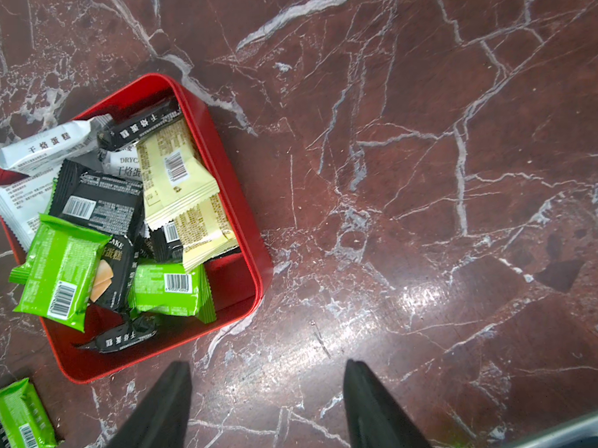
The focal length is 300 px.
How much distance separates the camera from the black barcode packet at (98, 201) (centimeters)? roughly 24.1 cm
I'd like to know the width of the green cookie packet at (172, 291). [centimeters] roughly 4.3 cm
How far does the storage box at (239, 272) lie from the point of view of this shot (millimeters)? roughly 271 mm
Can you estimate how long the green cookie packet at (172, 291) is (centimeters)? roughly 6.9 cm
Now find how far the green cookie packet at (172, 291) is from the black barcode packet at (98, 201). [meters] roughly 0.090 m
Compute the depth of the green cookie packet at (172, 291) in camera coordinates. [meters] roughly 0.247 m
